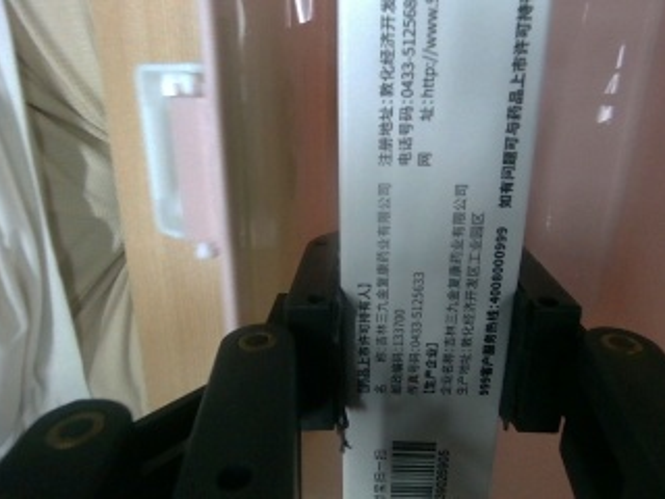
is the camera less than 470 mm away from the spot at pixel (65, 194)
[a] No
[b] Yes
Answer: b
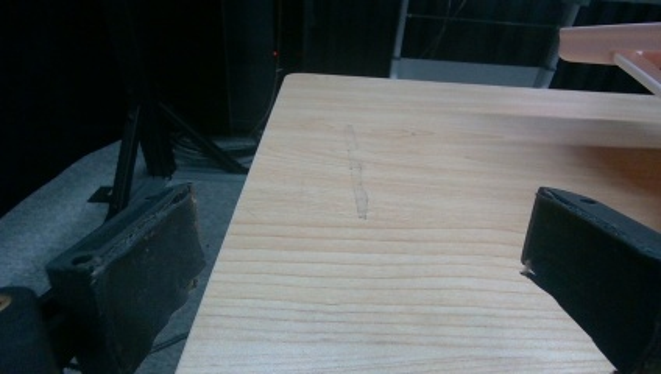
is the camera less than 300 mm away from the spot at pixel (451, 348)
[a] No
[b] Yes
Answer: b
